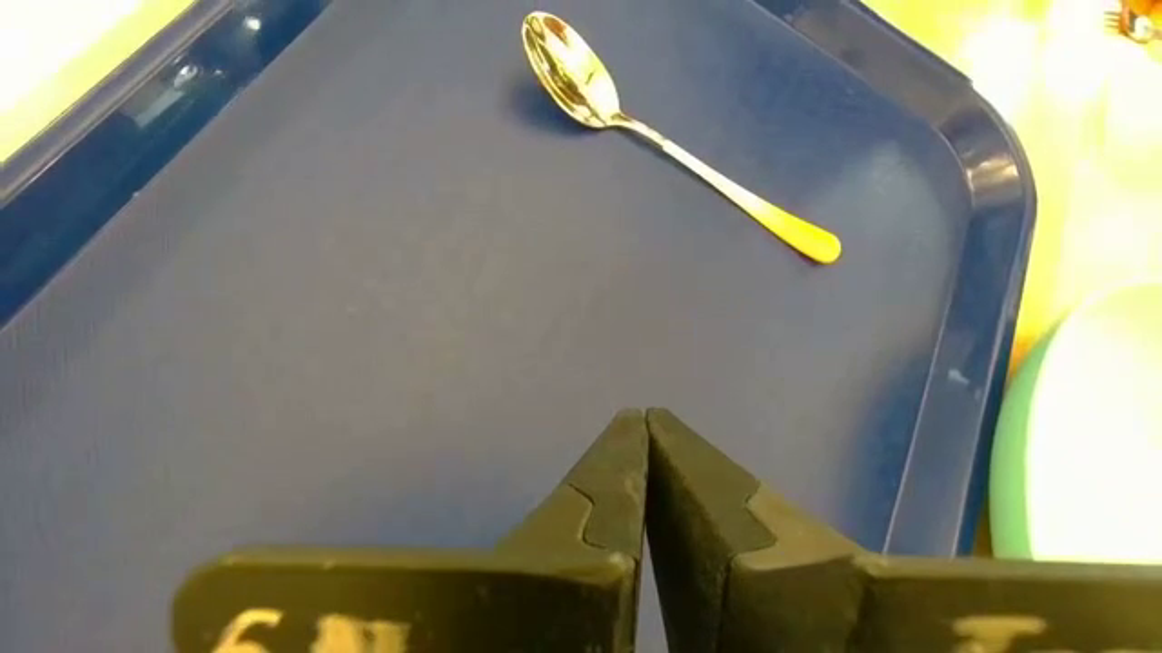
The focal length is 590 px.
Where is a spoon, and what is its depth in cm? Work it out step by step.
Position in the image: (571, 71)
Opposite edges: (524, 35), (799, 252)
Size in the image = sqrt((799 - 524)^2 + (252 - 35)^2) = 350 px
Actual size ≈ 15.0 cm
Depth = focal length * actual size / size in the image = 590 * 15.0 / 350 = 25.3 cm
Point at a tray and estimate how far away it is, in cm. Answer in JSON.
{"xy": [413, 272], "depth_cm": 21.5}
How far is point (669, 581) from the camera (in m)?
0.084
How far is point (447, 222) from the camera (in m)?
0.225
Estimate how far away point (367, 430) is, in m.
0.195
